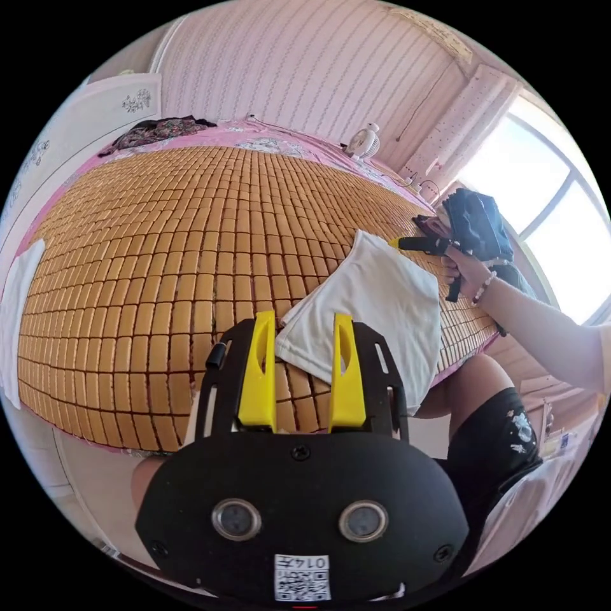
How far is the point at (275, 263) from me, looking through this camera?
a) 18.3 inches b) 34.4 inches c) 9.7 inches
c
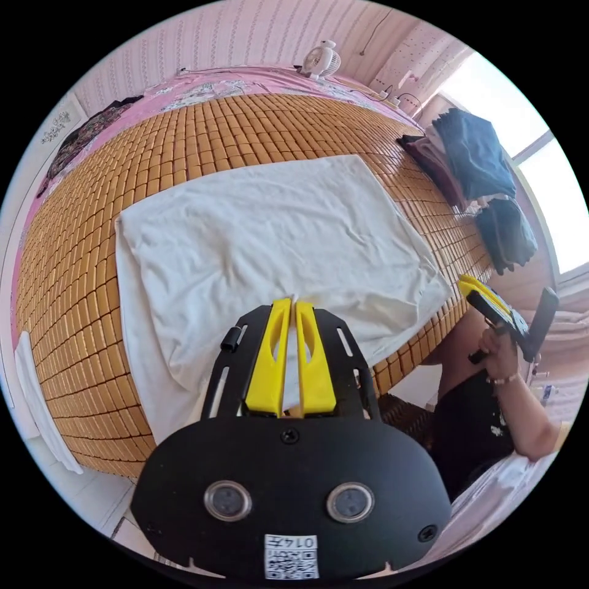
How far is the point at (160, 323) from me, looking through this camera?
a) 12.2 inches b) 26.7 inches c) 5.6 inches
c
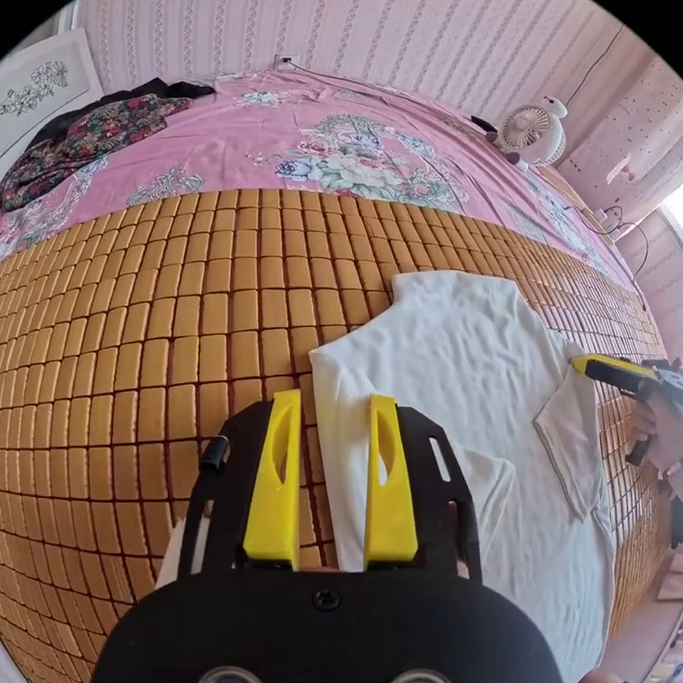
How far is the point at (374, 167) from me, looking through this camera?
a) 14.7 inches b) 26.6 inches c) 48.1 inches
a
